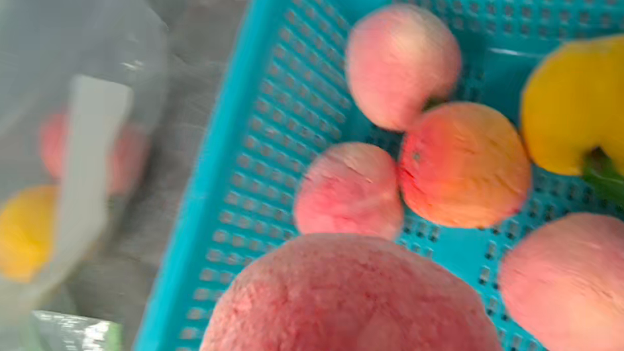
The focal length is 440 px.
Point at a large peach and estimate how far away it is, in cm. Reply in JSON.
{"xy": [461, 160], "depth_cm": 23.4}
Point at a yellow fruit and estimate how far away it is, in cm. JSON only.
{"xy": [603, 97], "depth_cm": 21.6}
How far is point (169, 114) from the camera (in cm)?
40.7
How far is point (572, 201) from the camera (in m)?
0.27
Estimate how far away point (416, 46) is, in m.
0.26
